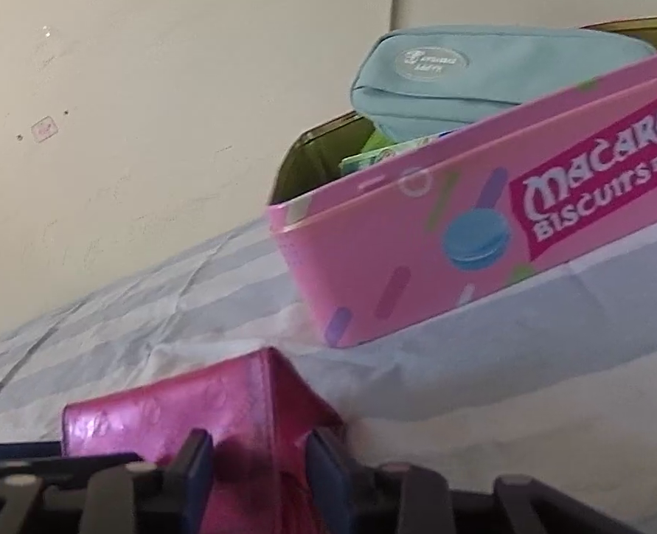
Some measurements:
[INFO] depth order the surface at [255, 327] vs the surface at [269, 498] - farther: surface at [255, 327]
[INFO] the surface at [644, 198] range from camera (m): 0.21
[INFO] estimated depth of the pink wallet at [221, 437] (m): 0.14
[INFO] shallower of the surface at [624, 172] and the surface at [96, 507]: surface at [96, 507]
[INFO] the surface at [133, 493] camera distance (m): 0.08
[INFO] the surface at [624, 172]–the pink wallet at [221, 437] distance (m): 0.19
